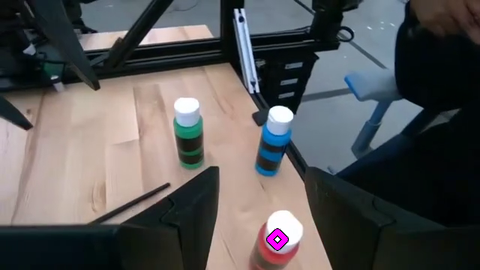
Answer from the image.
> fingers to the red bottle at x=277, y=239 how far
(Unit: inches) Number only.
3.4
